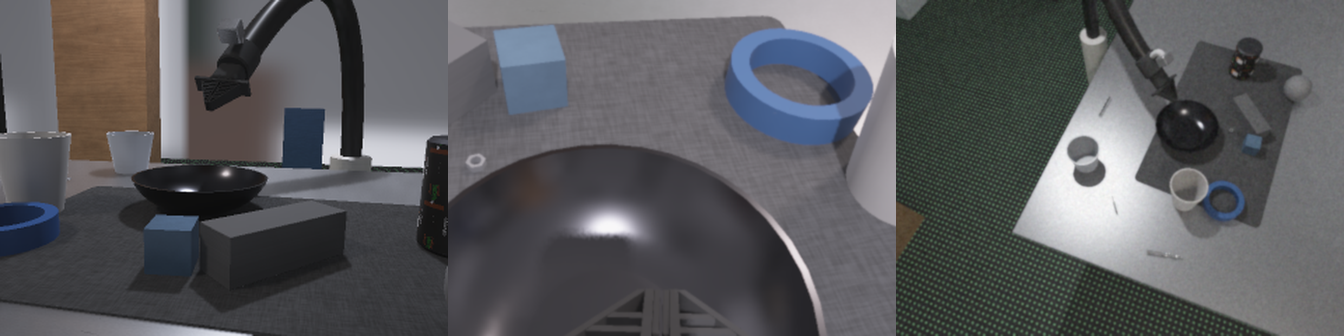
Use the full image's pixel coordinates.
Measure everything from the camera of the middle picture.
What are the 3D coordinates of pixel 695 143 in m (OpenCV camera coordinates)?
(0.016, -0.016, 0.319)

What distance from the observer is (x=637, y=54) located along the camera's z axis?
0.374 metres

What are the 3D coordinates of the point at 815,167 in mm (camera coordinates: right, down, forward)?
(93, 0, 318)

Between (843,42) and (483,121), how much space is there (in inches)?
12.02

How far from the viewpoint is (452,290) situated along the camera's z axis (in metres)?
0.213

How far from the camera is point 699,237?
0.827 feet

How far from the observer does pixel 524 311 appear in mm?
228

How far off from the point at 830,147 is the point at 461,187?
23.7 cm

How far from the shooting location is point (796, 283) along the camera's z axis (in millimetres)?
218

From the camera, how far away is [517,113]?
0.316 meters

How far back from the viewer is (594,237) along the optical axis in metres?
0.254

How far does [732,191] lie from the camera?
0.243 meters

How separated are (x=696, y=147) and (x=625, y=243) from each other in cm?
9.1
